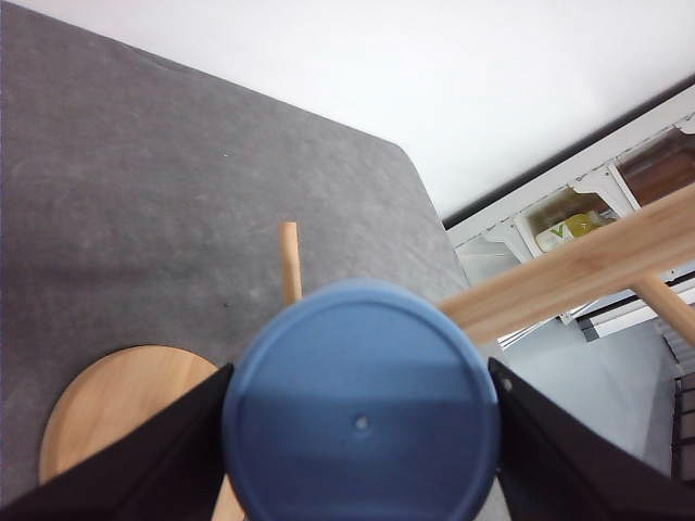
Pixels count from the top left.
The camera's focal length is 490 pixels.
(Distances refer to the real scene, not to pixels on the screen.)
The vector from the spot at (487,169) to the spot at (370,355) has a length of 133.4 centimeters.
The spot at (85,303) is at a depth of 34.7 centimeters.
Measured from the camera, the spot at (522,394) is 10.7 centimeters away.
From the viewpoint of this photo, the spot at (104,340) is 34.5 centimeters away.
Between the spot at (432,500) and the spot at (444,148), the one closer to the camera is the spot at (432,500).
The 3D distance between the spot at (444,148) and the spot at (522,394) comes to 104.9 centimeters.
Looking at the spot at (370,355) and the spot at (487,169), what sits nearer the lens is the spot at (370,355).
